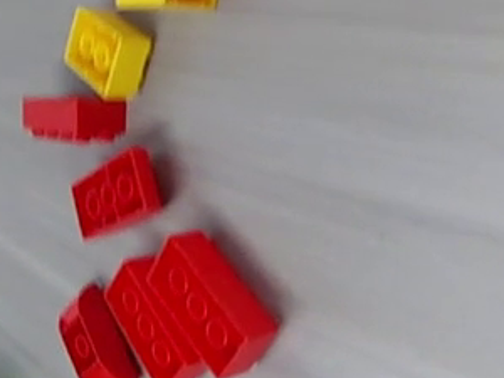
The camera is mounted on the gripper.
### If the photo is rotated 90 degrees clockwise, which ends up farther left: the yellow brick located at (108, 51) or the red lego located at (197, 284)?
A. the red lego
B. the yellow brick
A

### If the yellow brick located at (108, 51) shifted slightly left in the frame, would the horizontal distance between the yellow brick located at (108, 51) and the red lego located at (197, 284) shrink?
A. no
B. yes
A

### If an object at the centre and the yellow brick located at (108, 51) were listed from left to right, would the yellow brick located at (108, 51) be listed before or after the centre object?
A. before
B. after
A

